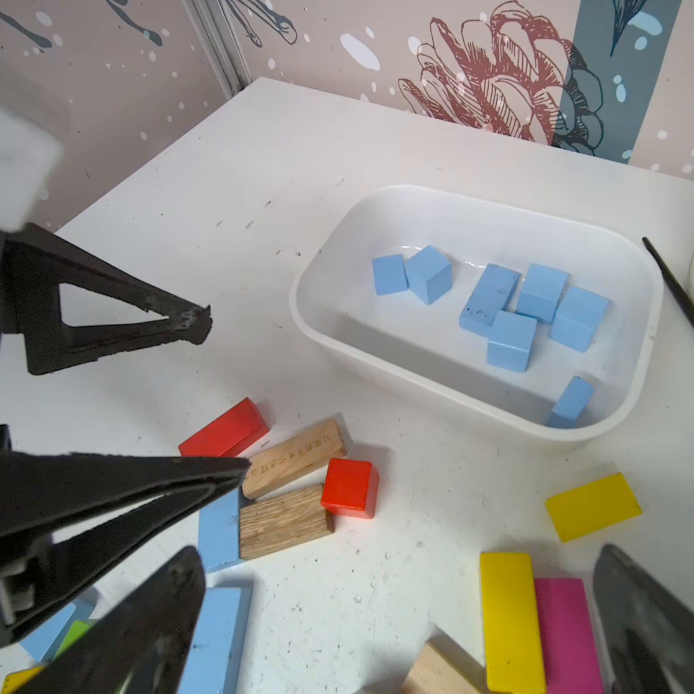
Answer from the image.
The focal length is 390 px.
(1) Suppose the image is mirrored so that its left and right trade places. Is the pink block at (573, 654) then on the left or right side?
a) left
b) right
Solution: a
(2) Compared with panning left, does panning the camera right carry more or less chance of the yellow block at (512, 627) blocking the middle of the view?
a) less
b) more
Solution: b
